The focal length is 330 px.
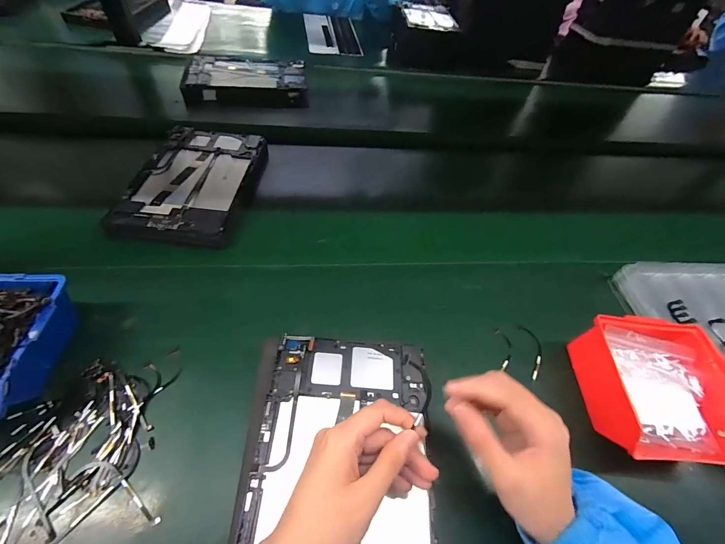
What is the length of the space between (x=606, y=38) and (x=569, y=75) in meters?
0.121

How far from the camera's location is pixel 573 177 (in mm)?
1163

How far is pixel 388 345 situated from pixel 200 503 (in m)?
0.225

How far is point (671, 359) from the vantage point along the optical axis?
352mm

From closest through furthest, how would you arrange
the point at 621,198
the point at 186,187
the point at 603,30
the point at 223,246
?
the point at 223,246
the point at 186,187
the point at 603,30
the point at 621,198

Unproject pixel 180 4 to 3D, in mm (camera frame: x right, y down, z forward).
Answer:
(-548, -803, 983)

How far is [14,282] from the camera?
32.0 cm

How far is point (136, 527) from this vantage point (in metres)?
0.265

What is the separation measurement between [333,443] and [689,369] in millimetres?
391

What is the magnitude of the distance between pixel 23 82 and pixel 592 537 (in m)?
1.575

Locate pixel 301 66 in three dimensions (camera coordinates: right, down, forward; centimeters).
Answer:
(-14.6, -48.9, 77.8)

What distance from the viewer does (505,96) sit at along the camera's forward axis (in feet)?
3.302

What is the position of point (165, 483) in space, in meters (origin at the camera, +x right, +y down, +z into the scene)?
(-0.173, 0.185, 0.286)

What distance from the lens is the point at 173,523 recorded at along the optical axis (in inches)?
10.87

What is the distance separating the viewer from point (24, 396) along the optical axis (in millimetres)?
282

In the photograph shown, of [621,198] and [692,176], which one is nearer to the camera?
[692,176]

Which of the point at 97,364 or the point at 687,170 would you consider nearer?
the point at 97,364

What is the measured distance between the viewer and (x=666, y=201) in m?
1.346

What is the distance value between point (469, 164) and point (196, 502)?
46.83 inches

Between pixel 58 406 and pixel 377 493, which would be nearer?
pixel 377 493

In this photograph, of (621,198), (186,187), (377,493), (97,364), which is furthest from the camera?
(621,198)

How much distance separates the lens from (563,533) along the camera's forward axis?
217 mm

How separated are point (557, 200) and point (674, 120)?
1.548ft
